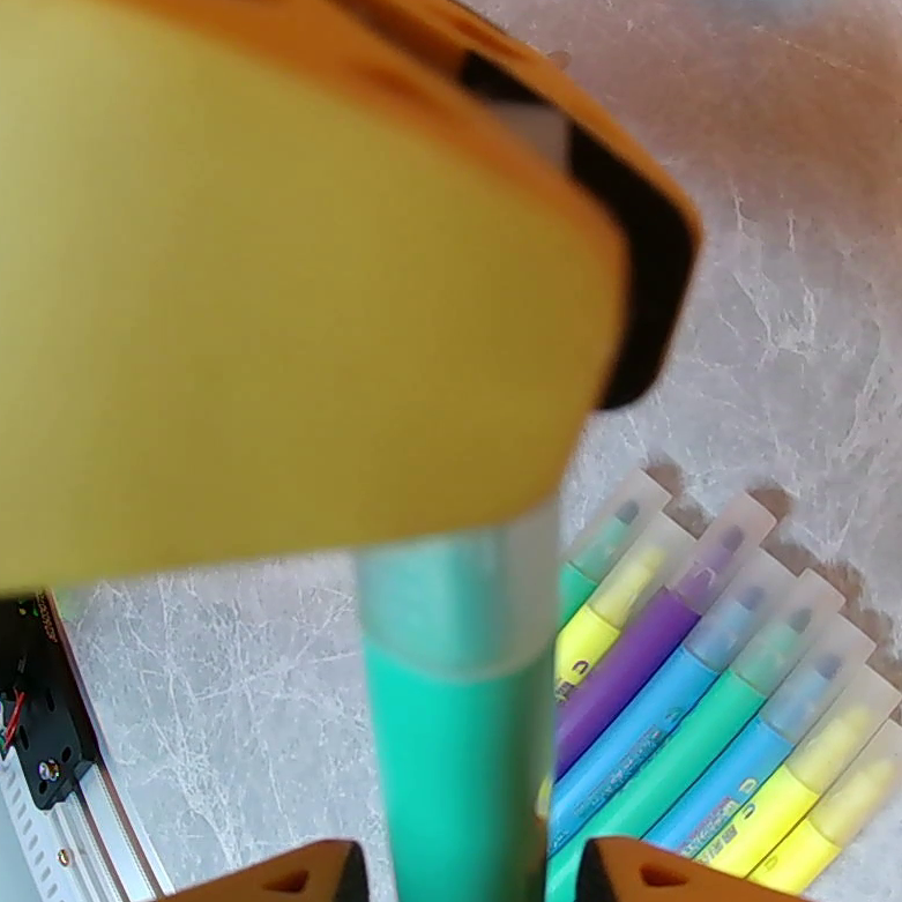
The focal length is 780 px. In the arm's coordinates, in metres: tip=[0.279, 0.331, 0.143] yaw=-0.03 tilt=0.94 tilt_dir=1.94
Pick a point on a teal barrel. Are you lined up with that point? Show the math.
Teal barrel: pixel (462, 752)
Spot straight below the gripper: (676, 784)
Error right in the picture ≈ 0.019 m, ignoring height (the point only appears left of the landing spot because of the viewpoint)
Error up in the picture ≈ 0.013 m
Picture right, in the arm's axes = (cos(yaw), sin(yaw)) = (cos(-0.03), sin(-0.03)) = (1.000, -0.030)
Picture up, in the arm's axes = (-sin(yaw), cos(yaw)) = (0.030, 1.000)
Move = error right * picture right + error up * picture up = 0.019 * (1.000, -0.030) + 0.013 * (0.030, 1.000) = (0.019, 0.012) m
New position = tip + move = (0.279, 0.331) + (0.019, 0.012) = (0.298, 0.343) m
Distance to move = sqrt(0.019^2 + 0.012^2) = 0.022 m
Lined up (within 0.02 m)? 0.022 >= 0.02, so no
